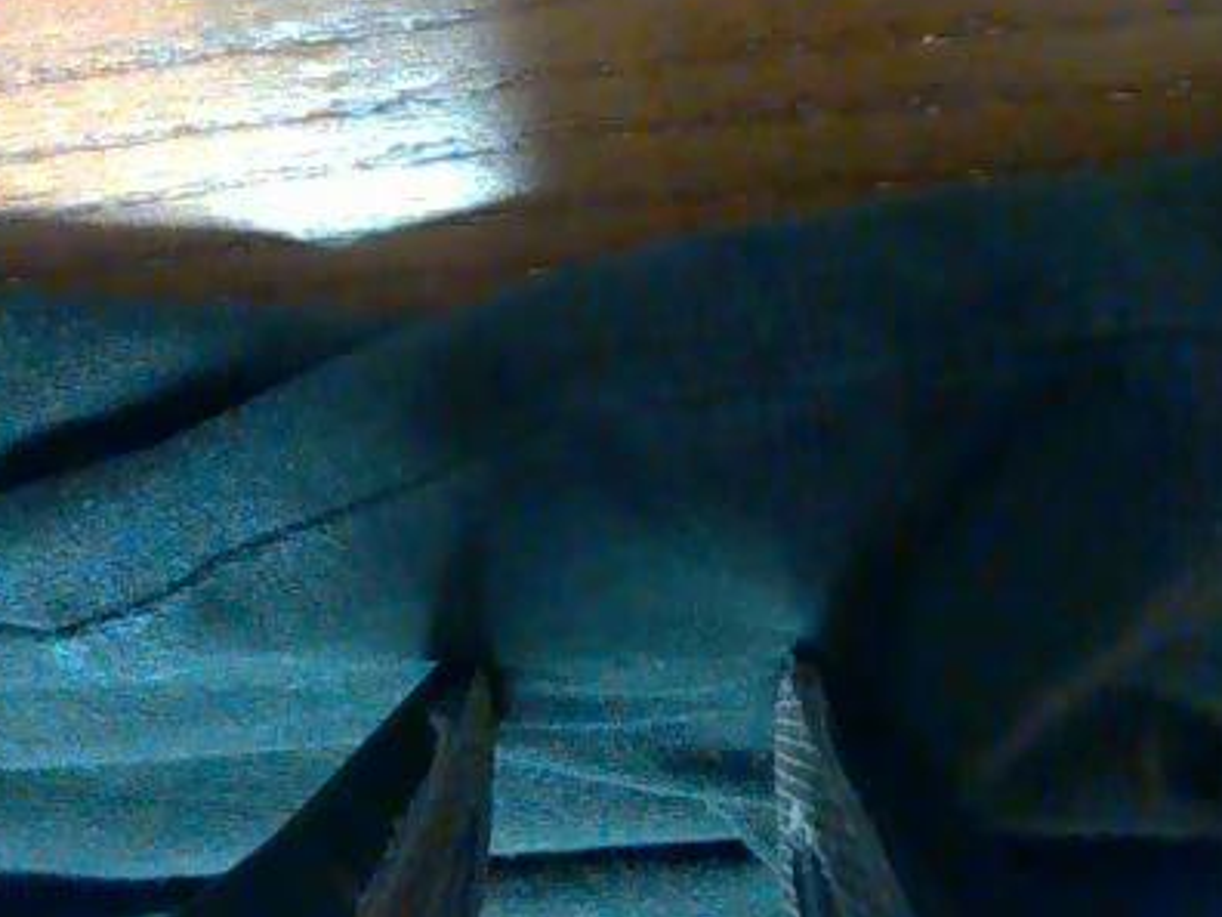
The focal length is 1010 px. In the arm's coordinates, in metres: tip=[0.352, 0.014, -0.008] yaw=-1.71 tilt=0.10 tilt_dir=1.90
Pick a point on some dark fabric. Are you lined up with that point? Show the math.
Dark fabric: at (1130, 446)
Going straight down, the gripper lands at: (639, 711)
Error right in the image ~ 0.039 m
Error up in the image ~ 0.034 m
Image right, in the arm's axes = (cos(yaw), sin(yaw)) = (cos(-1.71), sin(-1.71)) = (-0.139, -0.990)
Image up, in the arm's axes = (-sin(yaw), cos(yaw)) = (0.990, -0.139)
Move = error right * image right + error up * image up = 0.039 * (-0.139, -0.990) + 0.034 * (0.990, -0.139) = (0.028, -0.043) m
Target = tip + move = (0.352, 0.014) + (0.028, -0.043) = (0.380, -0.029) m
Distance to move = sqrt(0.028**2 + (-0.043)**2) = 0.051 m
Lined up (within 0.02 m)? 0.051 >= 0.02, so no
